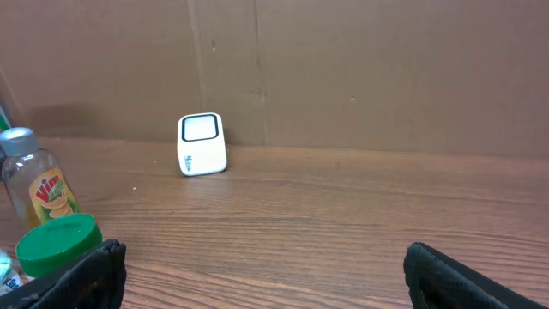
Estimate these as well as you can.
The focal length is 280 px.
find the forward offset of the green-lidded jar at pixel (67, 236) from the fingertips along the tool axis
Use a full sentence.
Moving straight along its axis, the tool tip reaches the level of the green-lidded jar at pixel (67, 236) after 13.8 cm.
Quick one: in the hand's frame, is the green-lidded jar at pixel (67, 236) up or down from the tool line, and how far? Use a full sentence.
The up/down offset of the green-lidded jar at pixel (67, 236) from the tool axis, in the end effector's frame, is 11.4 cm down.
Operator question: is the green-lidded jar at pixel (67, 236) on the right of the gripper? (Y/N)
N
